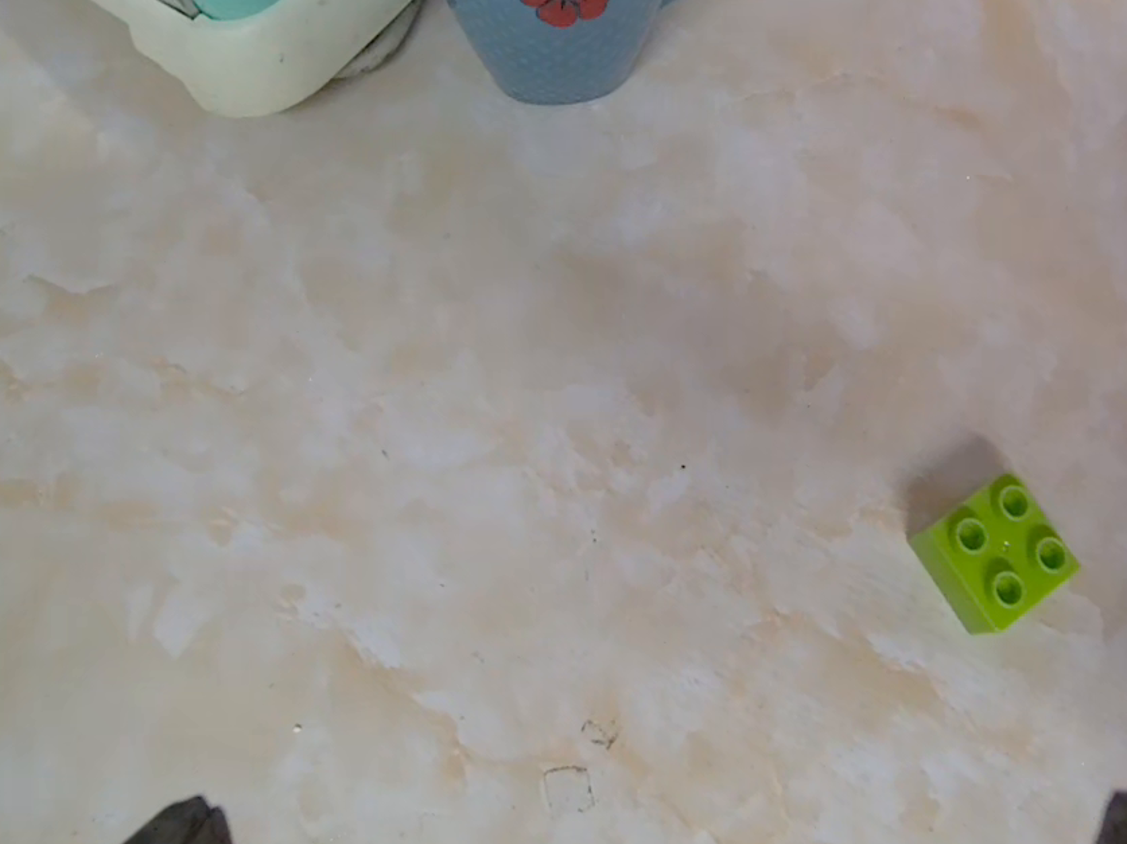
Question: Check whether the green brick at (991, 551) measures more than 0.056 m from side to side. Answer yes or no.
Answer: no

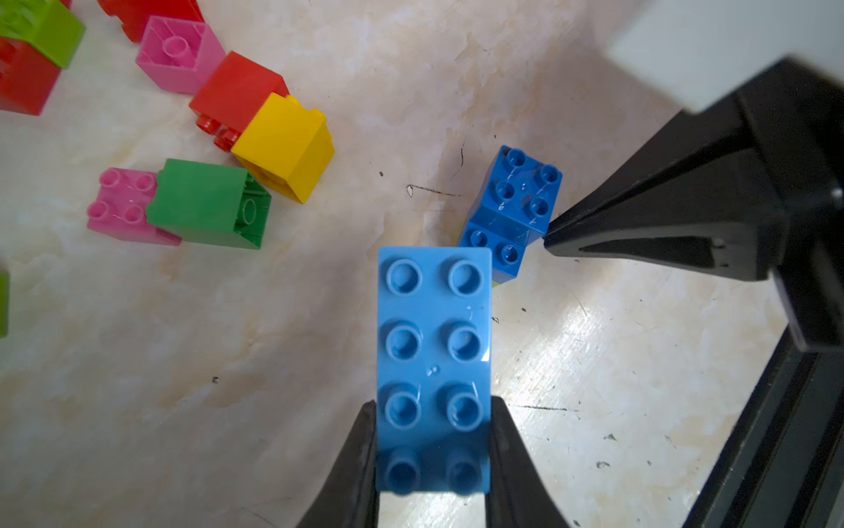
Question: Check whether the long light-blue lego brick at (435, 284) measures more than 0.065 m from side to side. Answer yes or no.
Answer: no

